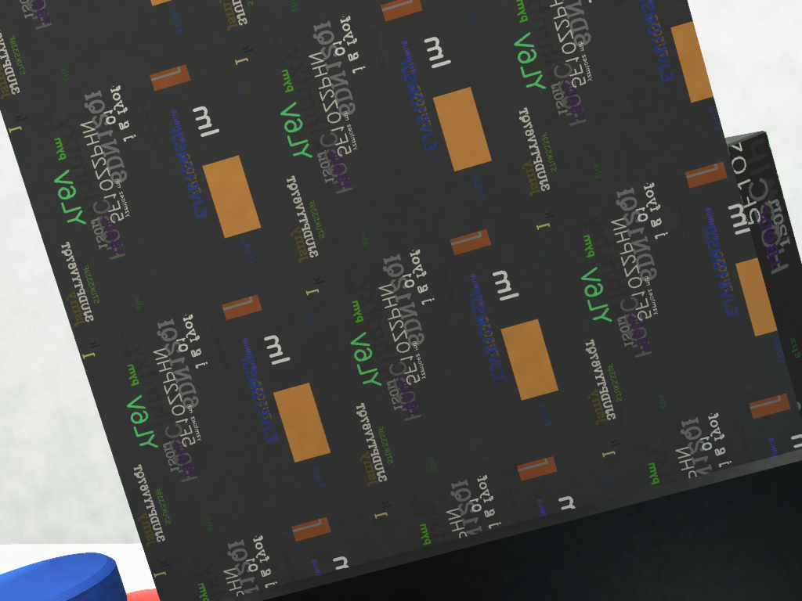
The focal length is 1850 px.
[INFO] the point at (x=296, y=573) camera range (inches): 21.4
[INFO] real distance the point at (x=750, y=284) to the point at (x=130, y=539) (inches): 118.6
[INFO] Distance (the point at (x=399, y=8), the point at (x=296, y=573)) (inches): 6.6
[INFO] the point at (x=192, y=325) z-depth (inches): 21.1
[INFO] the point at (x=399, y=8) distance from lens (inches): 20.3
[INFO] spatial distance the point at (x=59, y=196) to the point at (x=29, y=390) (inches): 115.4
